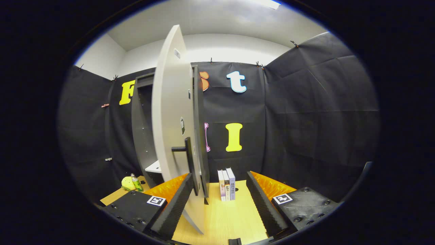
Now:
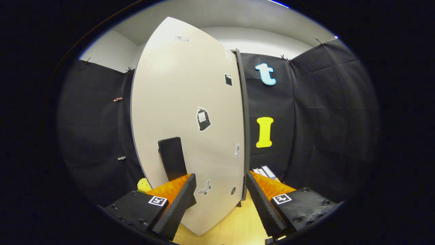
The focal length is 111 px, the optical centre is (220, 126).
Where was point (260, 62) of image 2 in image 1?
[233, 70]
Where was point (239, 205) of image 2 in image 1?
[206, 202]
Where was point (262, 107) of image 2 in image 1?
[231, 114]
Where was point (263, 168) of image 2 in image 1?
[226, 170]
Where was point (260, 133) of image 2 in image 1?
[230, 138]
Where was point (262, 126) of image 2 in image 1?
[231, 131]
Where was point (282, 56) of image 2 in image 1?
[257, 63]
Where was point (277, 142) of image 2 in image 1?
[247, 146]
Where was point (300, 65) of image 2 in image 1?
[273, 70]
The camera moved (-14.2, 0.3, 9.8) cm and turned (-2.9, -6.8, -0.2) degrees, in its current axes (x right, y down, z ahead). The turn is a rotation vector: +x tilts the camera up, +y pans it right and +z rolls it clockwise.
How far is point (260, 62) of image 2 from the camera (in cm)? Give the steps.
Same point in image 1: (233, 70)
Lens distortion: too large to triangulate
Estimated depth ≈ 87.8 cm
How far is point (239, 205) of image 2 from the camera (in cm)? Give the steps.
Same point in image 1: (206, 202)
Lens distortion: too large to triangulate
Estimated depth ≈ 49.7 cm
